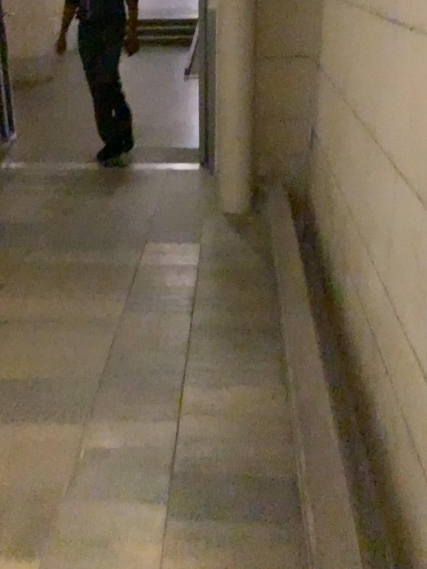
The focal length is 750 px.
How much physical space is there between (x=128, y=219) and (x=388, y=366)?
236 centimetres

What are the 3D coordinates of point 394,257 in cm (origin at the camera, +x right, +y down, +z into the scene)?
(52, -8, 219)

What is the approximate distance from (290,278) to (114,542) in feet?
5.59

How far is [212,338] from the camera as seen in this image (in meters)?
3.05

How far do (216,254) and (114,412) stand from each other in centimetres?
146

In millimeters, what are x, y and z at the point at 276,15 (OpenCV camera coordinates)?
(399, -1703, 4681)

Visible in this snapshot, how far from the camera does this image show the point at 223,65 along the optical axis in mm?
4100

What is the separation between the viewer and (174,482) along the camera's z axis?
2.24 m

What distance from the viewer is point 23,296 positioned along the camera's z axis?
11.2 ft

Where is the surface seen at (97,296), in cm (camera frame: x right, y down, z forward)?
(-53, 5, 342)

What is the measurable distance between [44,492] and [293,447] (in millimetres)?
763

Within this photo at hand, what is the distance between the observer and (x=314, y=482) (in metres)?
2.22

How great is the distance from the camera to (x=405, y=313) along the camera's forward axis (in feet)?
6.77

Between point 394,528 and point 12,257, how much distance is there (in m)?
2.38

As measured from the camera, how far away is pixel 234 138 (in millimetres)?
4258

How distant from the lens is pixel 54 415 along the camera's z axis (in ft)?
8.34

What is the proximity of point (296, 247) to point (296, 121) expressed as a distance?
1.12 meters

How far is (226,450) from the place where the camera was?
238cm
